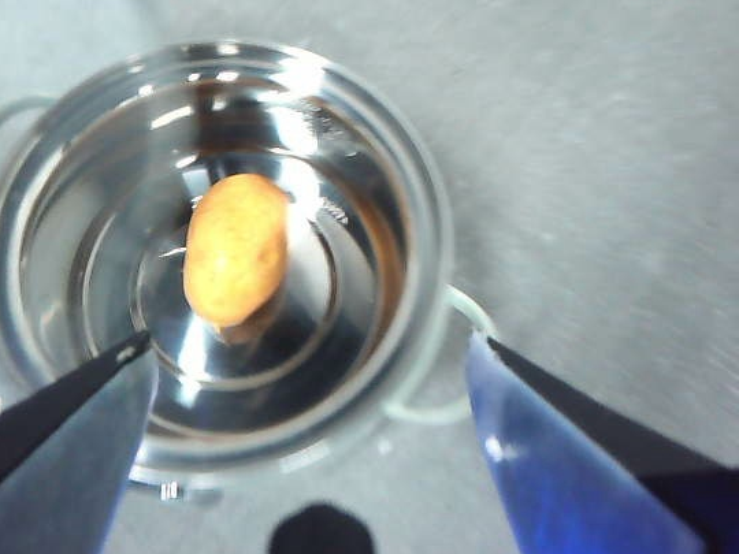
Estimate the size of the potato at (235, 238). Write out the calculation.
Actual size ≈ 8.5 cm
Endpoints: (234, 325), (237, 176)
Apparent size = sqrt((237 - 234)^2 + (325 - 176)^2) = 149 px
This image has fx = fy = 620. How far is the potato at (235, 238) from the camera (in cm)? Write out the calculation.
Depth = focal length * actual size / apparent size = 620 * 8.5 / 149 = 35.4 cm
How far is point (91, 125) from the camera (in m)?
0.341
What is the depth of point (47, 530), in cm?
8.6
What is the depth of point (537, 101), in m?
0.495
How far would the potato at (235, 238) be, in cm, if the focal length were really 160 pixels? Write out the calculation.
Depth = focal length * actual size / apparent size = 160 * 8.5 / 149 = 9.1 cm
